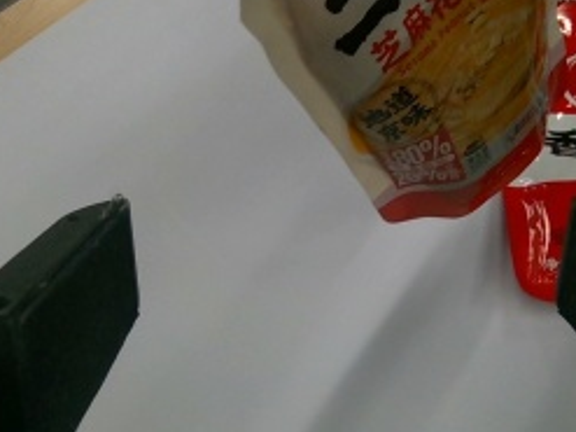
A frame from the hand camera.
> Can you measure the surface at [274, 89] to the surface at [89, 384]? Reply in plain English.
The real-world distance between the surface at [274, 89] and the surface at [89, 384] is approximately 262 mm.
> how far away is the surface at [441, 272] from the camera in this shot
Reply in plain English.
The surface at [441, 272] sits 245 mm from the camera.
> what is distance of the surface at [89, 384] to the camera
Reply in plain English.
The surface at [89, 384] has a depth from the camera of 80 mm.
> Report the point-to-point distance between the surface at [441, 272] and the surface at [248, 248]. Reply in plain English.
Measured in 3D, the distance from the surface at [441, 272] to the surface at [248, 248] is 97 mm.
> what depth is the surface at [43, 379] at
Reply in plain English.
The depth of the surface at [43, 379] is 68 mm.
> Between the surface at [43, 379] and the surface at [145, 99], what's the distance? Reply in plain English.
In the real scene, the surface at [43, 379] and the surface at [145, 99] are separated by 284 mm, point to point.
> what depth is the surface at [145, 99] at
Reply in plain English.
The surface at [145, 99] has a depth from the camera of 328 mm.
